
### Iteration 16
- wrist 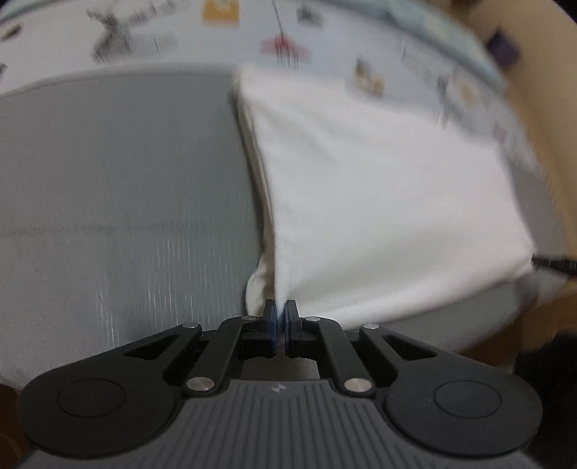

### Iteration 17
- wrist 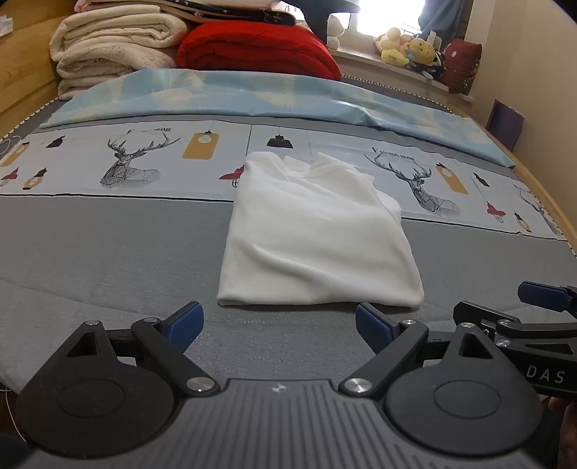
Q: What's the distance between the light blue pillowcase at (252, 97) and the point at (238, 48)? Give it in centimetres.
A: 21.2
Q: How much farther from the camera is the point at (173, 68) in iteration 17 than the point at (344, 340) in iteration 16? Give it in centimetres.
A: 61.8
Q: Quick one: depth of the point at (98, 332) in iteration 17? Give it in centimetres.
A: 7.9
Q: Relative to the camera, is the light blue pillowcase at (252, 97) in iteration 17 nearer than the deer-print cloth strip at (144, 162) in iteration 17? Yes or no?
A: No
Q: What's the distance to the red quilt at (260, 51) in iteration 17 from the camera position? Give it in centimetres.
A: 70.3
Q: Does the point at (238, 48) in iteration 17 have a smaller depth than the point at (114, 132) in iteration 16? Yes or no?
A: No
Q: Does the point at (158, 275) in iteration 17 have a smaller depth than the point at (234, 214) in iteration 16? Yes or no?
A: No
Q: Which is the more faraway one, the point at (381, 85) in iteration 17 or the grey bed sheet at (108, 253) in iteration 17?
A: point at (381, 85) in iteration 17
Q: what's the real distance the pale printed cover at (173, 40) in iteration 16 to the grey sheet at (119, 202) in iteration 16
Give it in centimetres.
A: 24.5
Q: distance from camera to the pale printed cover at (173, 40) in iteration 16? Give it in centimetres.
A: 25.7
